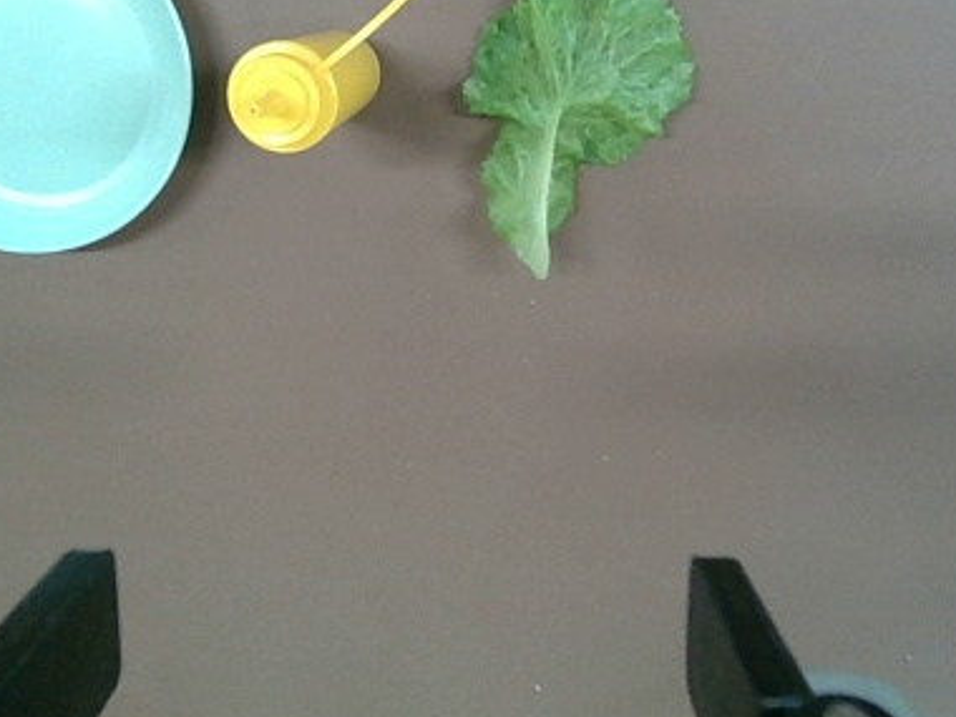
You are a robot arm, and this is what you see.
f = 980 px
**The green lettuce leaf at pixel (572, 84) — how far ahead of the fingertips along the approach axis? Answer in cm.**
37.4 centimeters

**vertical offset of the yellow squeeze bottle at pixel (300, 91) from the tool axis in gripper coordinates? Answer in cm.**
8.7 centimeters up

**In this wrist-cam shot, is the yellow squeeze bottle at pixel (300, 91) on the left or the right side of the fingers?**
left

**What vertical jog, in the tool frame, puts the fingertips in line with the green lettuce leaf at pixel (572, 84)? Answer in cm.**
9.3 centimeters up

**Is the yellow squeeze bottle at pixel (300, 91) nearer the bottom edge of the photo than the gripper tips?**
no

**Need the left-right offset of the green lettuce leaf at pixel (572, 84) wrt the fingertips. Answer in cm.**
6.6 centimeters to the right

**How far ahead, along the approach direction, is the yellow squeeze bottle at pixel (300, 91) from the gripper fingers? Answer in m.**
0.248 meters

